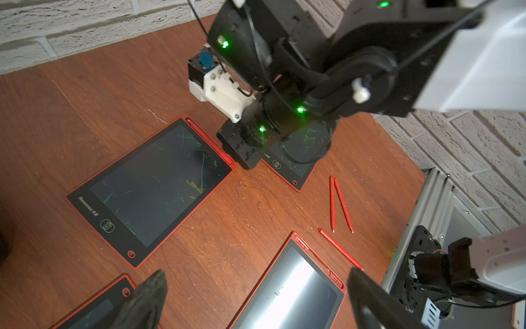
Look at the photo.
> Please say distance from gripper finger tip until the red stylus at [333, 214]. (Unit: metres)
0.33m.
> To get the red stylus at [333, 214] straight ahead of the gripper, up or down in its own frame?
Down.
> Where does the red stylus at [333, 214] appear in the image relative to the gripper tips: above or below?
Above.
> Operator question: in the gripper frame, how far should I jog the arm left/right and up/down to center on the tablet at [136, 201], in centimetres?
Left: 19cm / down: 8cm.
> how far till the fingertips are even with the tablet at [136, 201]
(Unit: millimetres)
174mm.
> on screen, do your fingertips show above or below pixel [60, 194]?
Below.
